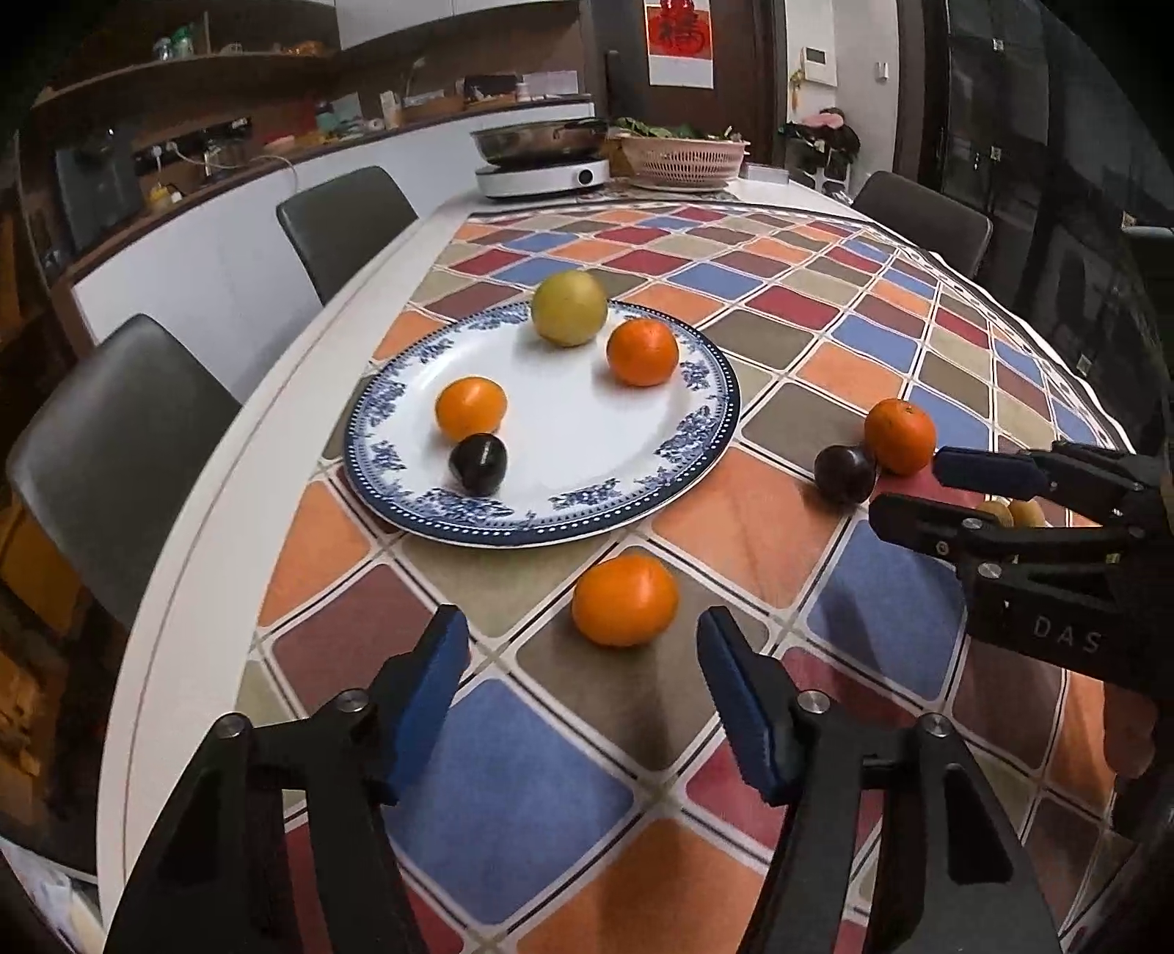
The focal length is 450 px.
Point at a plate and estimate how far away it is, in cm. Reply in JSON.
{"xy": [704, 433], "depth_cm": 20.2}
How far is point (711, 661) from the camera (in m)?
0.105
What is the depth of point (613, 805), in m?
0.115
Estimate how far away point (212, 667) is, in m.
0.146
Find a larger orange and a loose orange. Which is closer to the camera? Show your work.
Larger orange: at (899, 435), depth ≈ 17.7 cm
Loose orange: at (624, 599), depth ≈ 13.8 cm
Compare the depths: 13.8 < 17.7
Closer to the camera: loose orange
